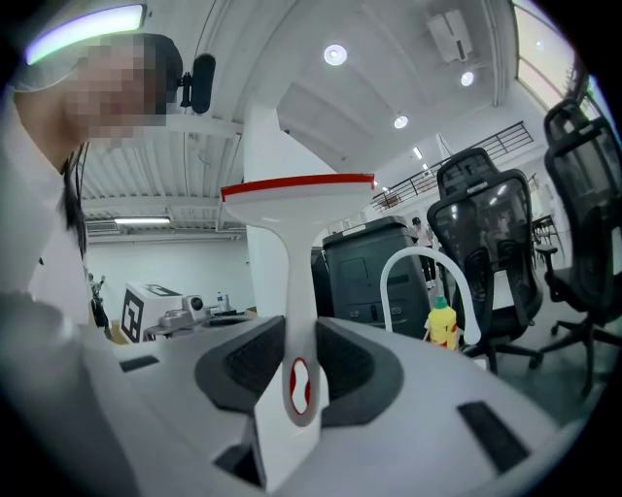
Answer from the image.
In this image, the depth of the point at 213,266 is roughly 337.7 centimetres.
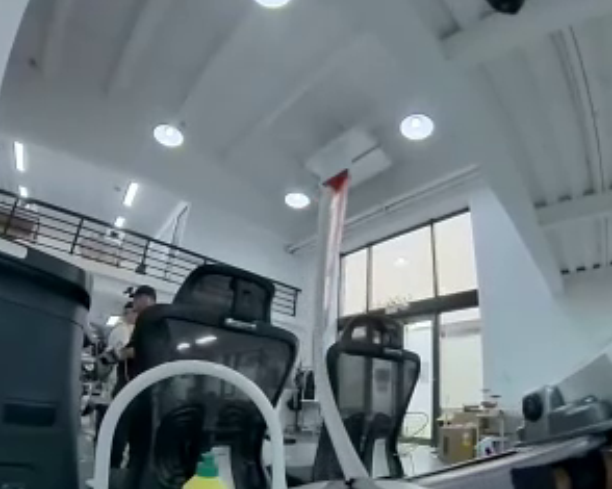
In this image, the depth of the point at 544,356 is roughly 329.2 centimetres.
